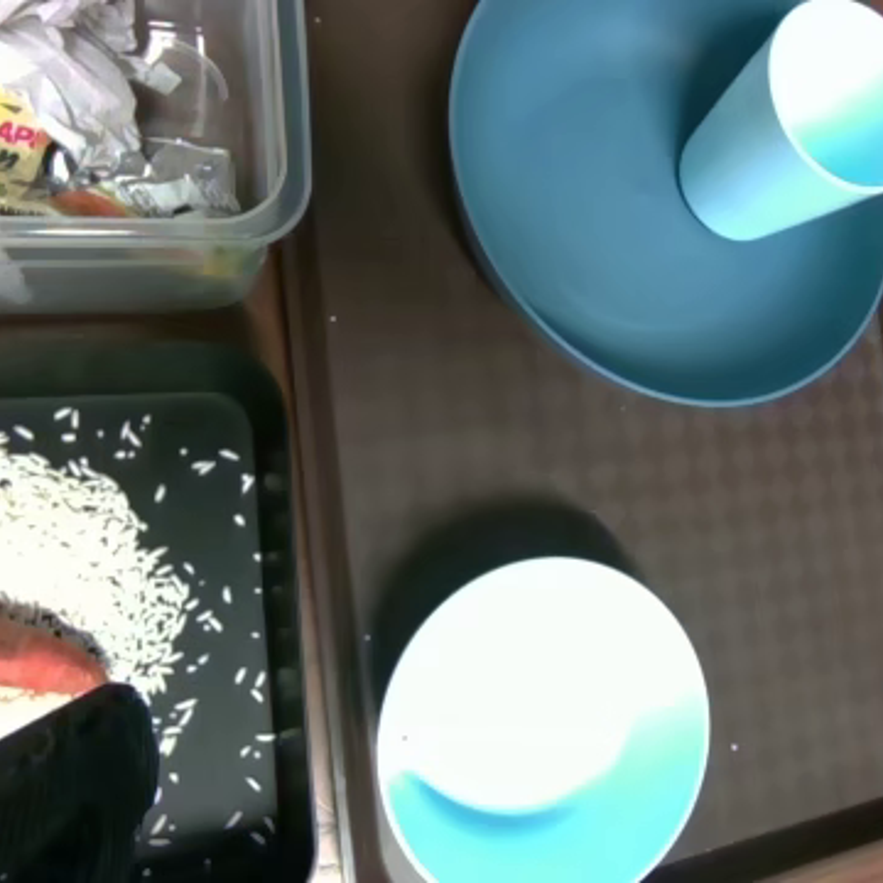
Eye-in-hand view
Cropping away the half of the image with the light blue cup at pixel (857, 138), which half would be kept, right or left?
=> left
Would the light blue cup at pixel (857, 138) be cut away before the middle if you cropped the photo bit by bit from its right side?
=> yes
